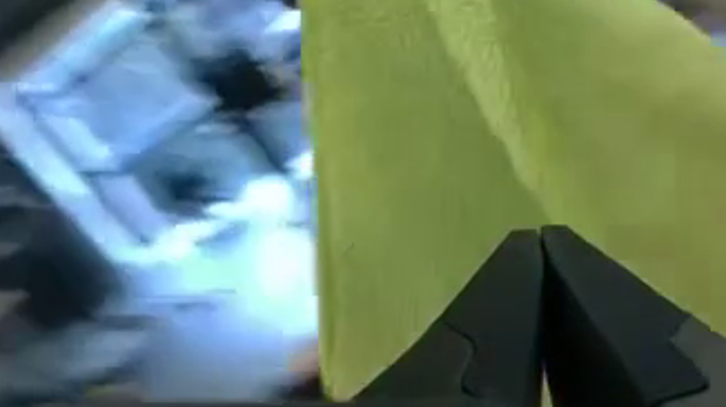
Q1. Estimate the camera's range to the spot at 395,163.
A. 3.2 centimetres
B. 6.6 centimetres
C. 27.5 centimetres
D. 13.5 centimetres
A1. D. 13.5 centimetres

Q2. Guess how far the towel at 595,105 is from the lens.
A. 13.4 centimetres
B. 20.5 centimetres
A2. A. 13.4 centimetres

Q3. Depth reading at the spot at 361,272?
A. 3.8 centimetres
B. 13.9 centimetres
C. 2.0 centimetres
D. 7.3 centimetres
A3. B. 13.9 centimetres

